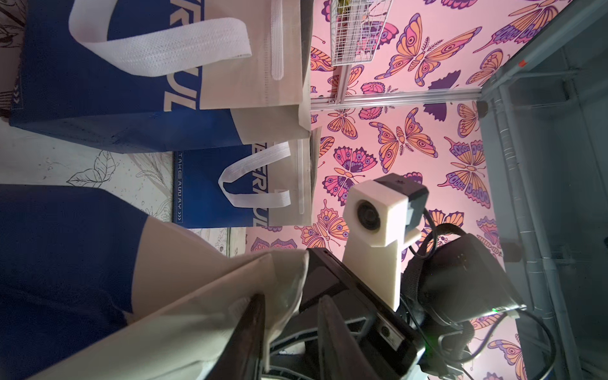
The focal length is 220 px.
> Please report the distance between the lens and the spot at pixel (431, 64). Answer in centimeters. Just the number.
72.3
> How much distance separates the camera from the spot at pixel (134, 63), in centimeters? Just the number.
16.1
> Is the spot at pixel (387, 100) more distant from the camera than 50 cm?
yes
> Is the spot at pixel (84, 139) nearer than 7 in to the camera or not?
no
